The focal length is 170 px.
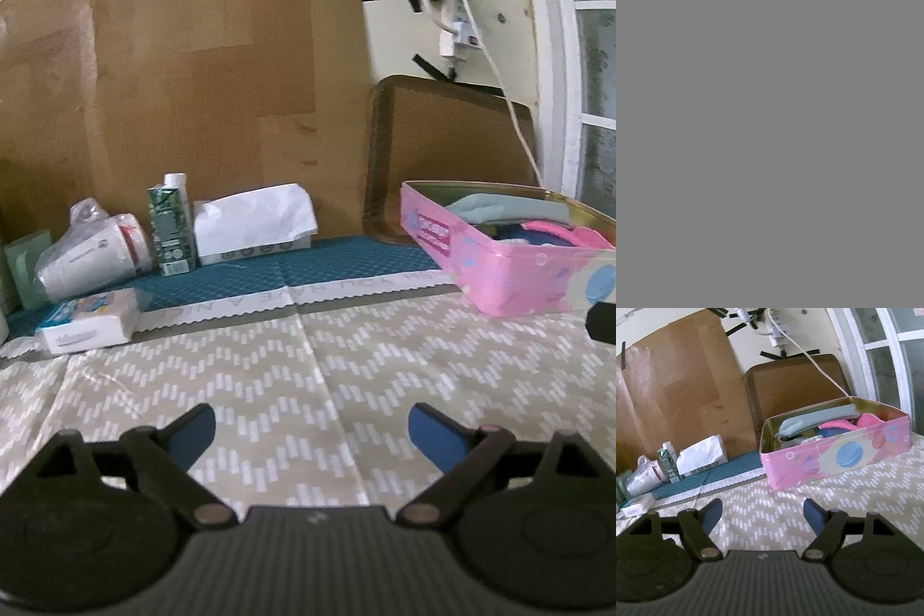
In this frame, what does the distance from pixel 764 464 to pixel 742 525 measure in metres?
0.104

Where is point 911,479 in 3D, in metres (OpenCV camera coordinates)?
(0.212, 0.026, 0.201)

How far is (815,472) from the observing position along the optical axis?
28.1 cm

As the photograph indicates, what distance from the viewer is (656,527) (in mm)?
65

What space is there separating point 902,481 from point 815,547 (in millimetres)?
230

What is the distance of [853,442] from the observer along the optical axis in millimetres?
257

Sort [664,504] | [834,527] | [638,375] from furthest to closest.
1. [638,375]
2. [664,504]
3. [834,527]

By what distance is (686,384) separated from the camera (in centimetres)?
49.0

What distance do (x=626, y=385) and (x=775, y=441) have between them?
1.894 feet

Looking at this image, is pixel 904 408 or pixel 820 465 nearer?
pixel 820 465

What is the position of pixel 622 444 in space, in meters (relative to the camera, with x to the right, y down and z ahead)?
(-0.577, -0.066, 0.510)

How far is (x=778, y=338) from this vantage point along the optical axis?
0.458 meters

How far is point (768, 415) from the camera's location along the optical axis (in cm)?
56.1

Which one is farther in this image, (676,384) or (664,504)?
(676,384)

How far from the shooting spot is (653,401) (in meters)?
0.487

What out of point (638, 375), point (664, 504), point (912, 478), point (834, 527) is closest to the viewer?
point (834, 527)

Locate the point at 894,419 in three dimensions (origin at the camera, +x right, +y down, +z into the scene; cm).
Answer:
(26.9, -9.1, 30.2)

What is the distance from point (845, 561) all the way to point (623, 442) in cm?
75.9

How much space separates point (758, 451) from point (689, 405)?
277 mm

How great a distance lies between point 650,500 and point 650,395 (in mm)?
363

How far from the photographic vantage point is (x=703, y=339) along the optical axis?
0.443 meters

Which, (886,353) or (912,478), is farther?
(886,353)

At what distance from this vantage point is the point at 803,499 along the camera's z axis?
249 mm
